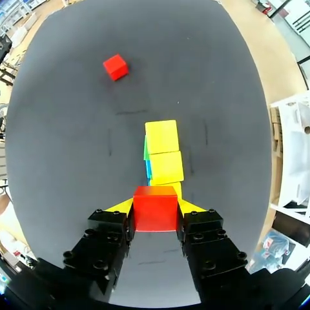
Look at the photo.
> Determine whether the red cube located at (155, 208) is positioned at a distance of less than 20 centimetres from the camera.
(A) No
(B) Yes
B
> What is the depth value of the spot at (73, 102)?
(A) 14.2 centimetres
(B) 20.6 centimetres
B
> How far does the camera sit from the spot at (100, 104)?
(A) 21.0 centimetres
(B) 45.4 centimetres
(C) 98.3 centimetres
(D) 212.6 centimetres
A
> The spot at (142, 161) is how far from the camera?
(A) 33.1 centimetres
(B) 14.3 centimetres
(C) 50.2 centimetres
(D) 21.8 centimetres
D
